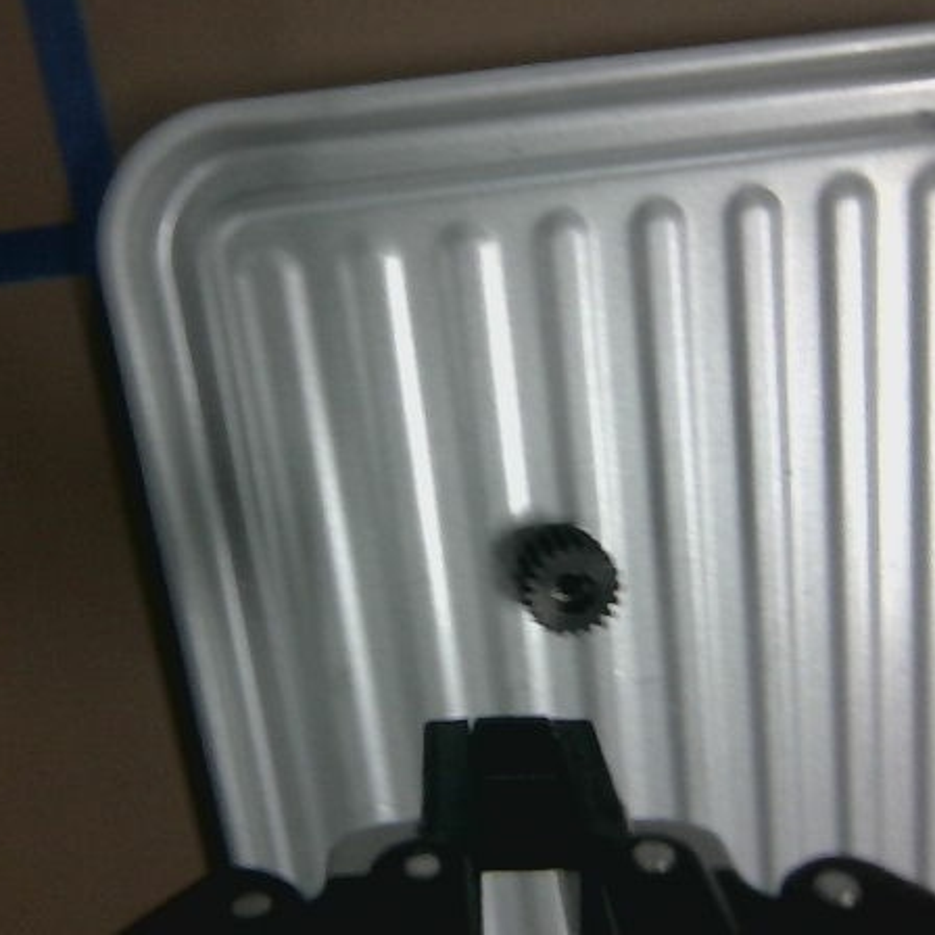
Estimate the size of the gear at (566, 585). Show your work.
Actual size ≈ 2.3 cm
Edge pixels: (566, 524), (566, 631)
Size in the image = 631 - 524 = 107 px
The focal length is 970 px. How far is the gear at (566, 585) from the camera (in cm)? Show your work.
Depth = focal length · actual size / size in the image = 970 · 2.3 / 107 = 20.9 cm
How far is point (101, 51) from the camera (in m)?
0.18
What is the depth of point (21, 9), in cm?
18.2
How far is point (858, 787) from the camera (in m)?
0.24
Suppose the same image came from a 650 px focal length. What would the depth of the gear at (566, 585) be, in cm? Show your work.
Depth = focal length · actual size / size in the image = 650 · 2.3 / 107 = 14.0 cm
